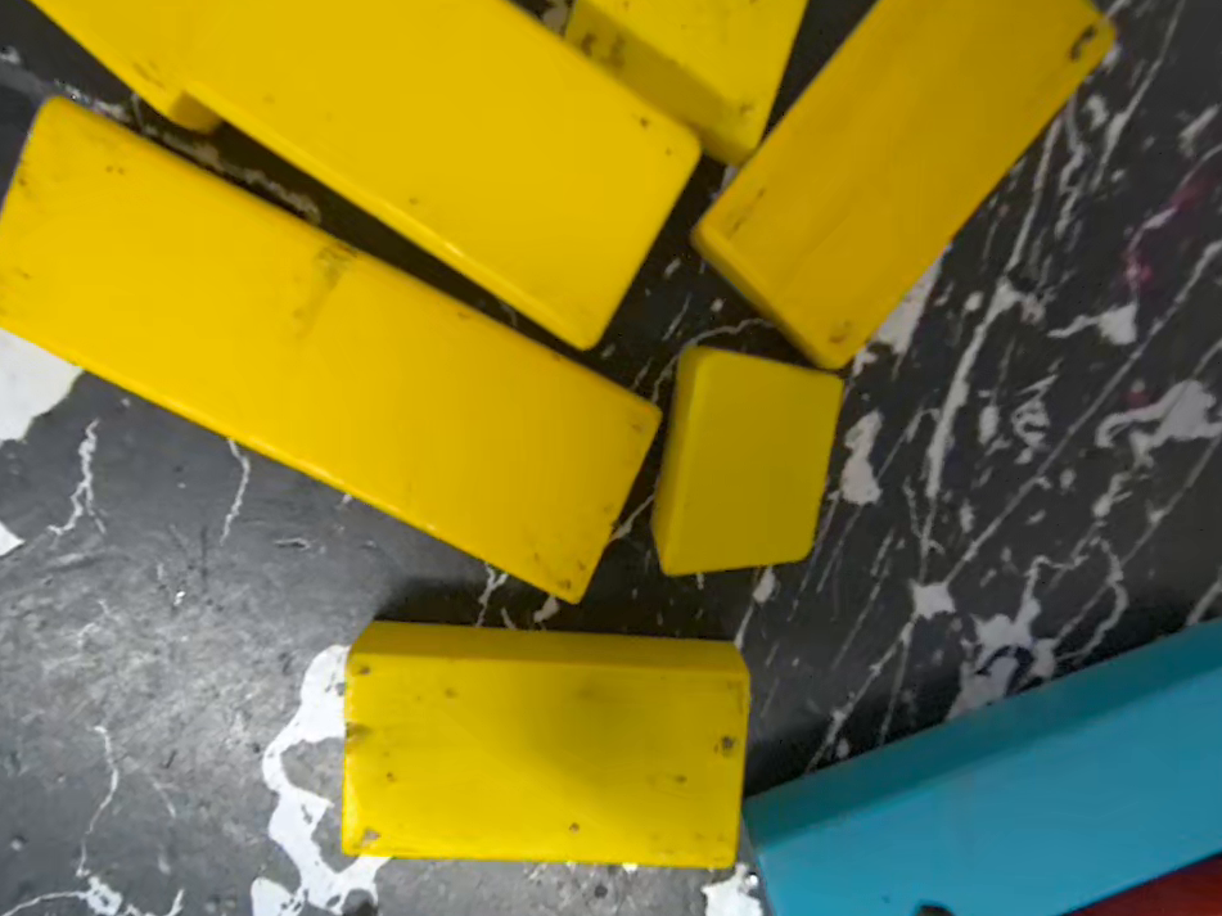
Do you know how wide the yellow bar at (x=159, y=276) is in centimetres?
2.9 centimetres
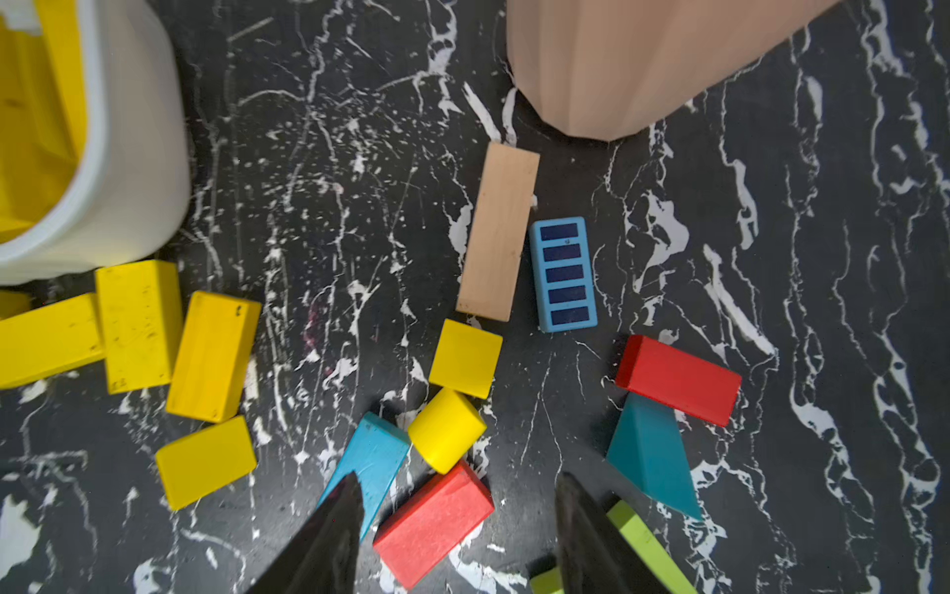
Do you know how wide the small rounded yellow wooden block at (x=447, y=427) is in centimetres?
3.4 centimetres
